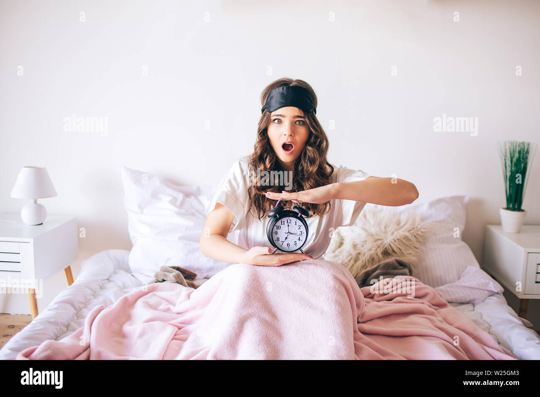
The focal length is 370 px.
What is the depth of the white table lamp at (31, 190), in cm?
192.0
